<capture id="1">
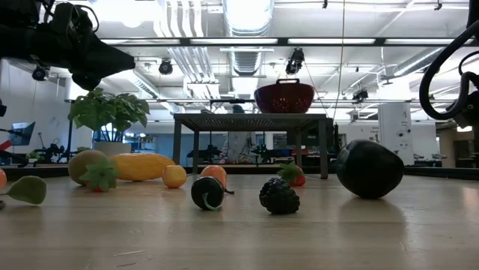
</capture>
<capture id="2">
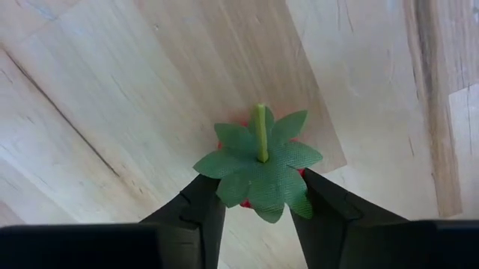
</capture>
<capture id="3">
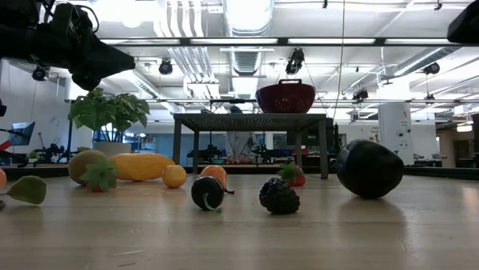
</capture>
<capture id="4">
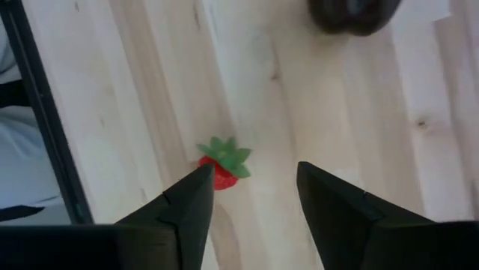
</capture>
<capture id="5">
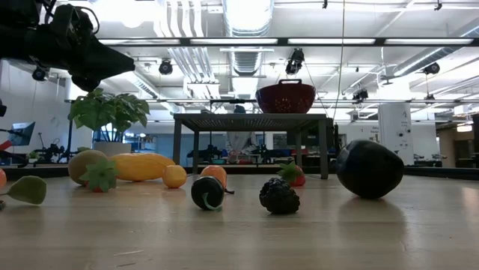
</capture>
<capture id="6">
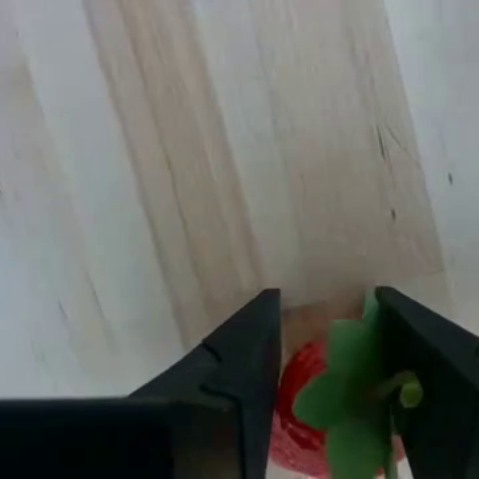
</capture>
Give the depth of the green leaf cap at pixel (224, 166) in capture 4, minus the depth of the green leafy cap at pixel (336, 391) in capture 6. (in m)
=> 0.11
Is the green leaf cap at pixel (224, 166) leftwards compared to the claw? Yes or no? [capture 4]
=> yes
